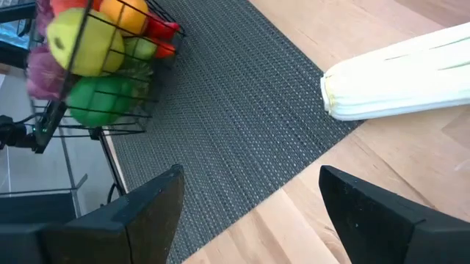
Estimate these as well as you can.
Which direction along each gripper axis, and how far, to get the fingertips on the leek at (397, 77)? Right: 4.5in; up: 1.3in; forward: 3.4in.
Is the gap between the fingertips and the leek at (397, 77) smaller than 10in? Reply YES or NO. YES.
